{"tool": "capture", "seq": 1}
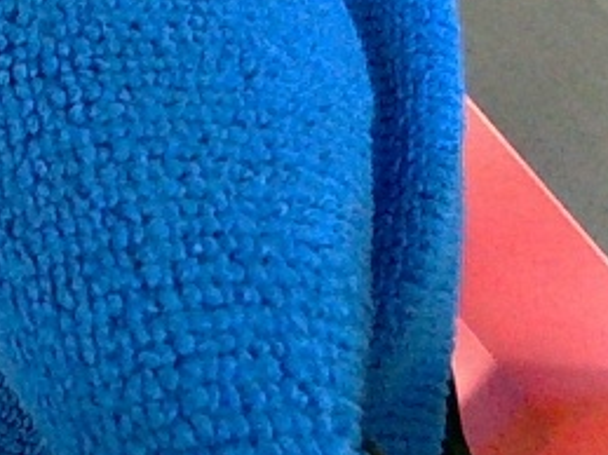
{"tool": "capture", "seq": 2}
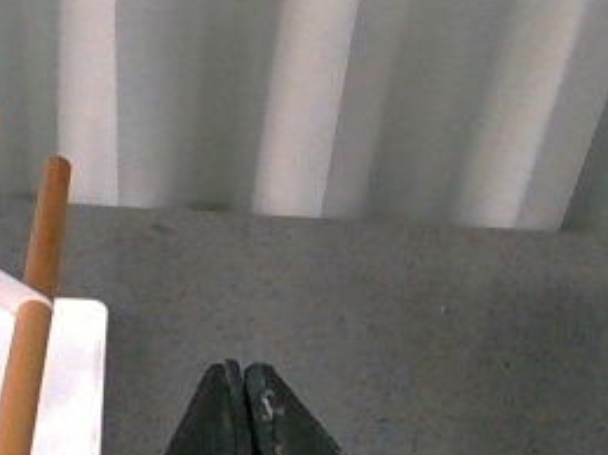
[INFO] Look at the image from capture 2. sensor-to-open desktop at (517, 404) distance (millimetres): 556
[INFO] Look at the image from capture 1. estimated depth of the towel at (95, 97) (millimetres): 80
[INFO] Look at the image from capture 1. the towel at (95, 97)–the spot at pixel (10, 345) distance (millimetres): 23
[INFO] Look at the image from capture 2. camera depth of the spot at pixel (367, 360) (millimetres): 567
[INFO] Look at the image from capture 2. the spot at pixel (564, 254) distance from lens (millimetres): 708
